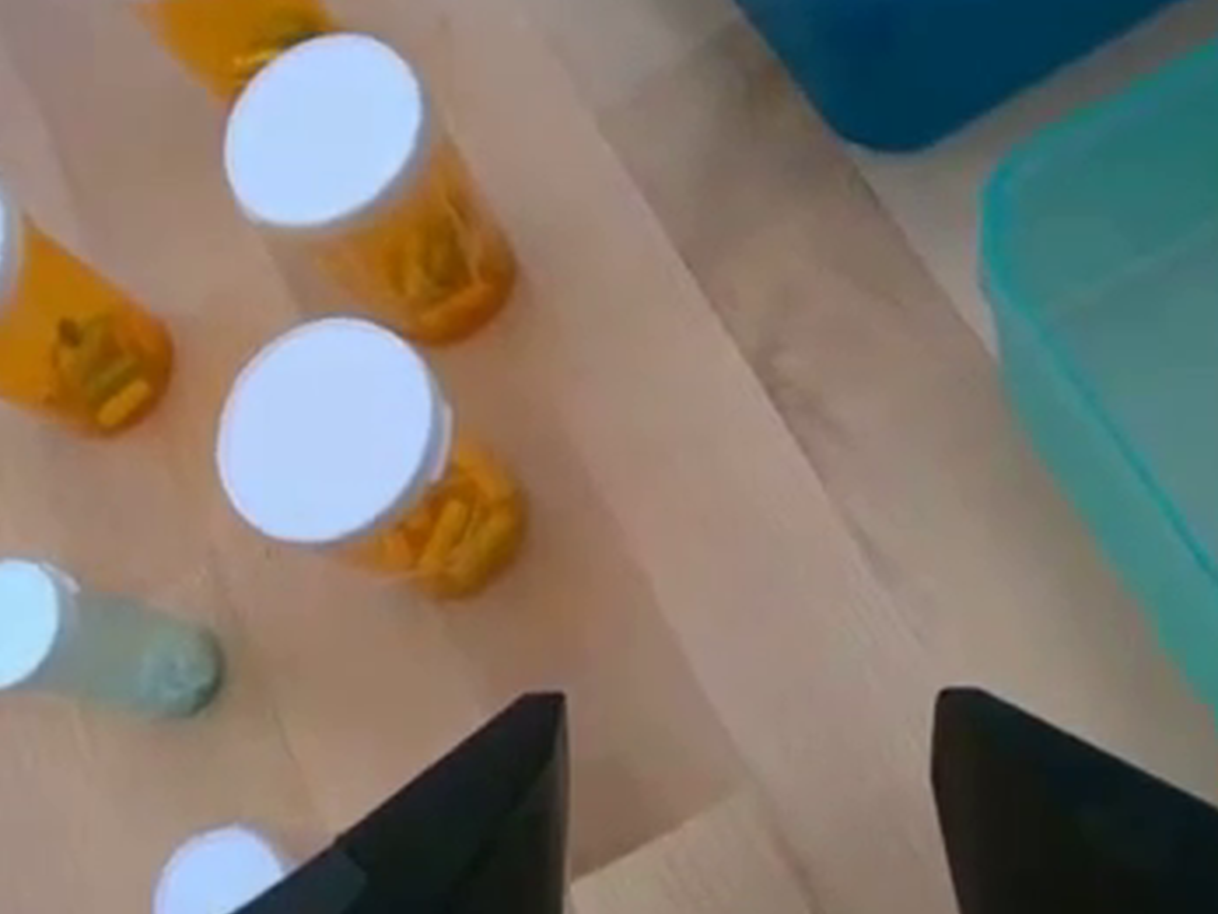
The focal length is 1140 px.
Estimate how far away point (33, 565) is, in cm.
22.0
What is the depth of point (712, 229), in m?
0.271
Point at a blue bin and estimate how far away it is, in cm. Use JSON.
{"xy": [922, 12], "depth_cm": 21.5}
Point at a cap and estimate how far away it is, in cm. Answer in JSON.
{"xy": [341, 414], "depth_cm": 20.4}
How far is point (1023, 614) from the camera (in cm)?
23.3
